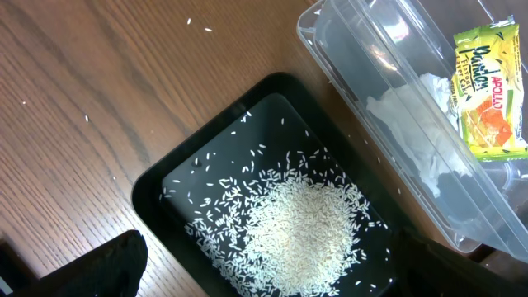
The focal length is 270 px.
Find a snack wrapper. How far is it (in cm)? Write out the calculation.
Pixel: (487, 98)
Edges: (481, 27), (491, 159)
Size in the image = sqrt((491 - 481)^2 + (159 - 27)^2) = 132 px
Physical size: about 13.0 cm
Distance = focal length * physical size / size in the image = 270 * 13.0 / 132 = 26.6 cm
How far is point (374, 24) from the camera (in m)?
0.195
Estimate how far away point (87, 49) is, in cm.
26.4
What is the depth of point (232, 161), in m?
0.276
